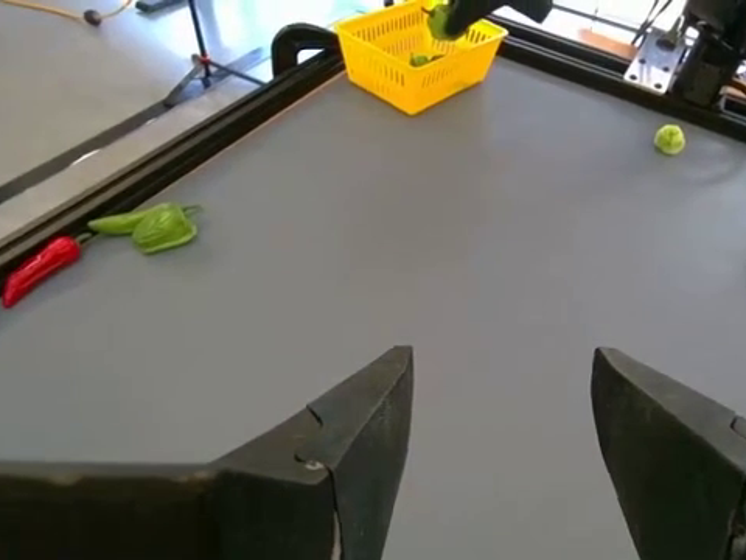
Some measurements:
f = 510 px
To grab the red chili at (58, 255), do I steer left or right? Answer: Left.
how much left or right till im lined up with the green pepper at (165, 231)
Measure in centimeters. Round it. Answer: Left: 20 centimeters.
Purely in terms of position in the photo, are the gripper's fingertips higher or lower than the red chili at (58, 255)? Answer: Lower.
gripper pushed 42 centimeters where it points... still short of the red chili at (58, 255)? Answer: No.
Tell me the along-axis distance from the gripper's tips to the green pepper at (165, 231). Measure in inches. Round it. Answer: About 9 inches.
